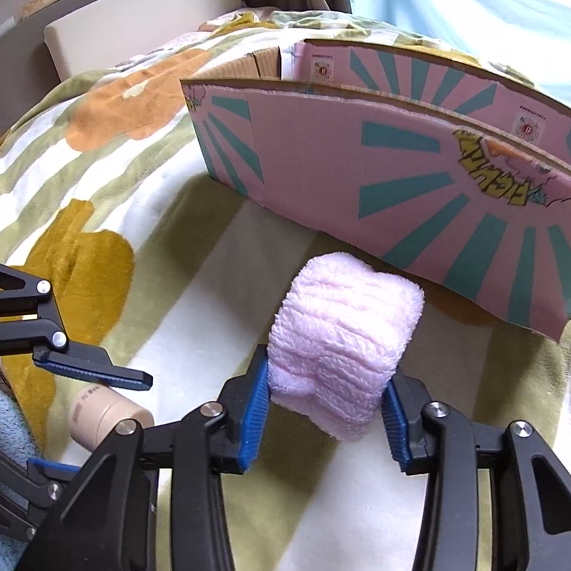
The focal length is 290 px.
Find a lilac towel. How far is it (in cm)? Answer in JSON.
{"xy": [346, 321], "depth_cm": 9.9}
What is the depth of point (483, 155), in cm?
10.2
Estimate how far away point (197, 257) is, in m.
0.209
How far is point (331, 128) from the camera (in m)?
0.136
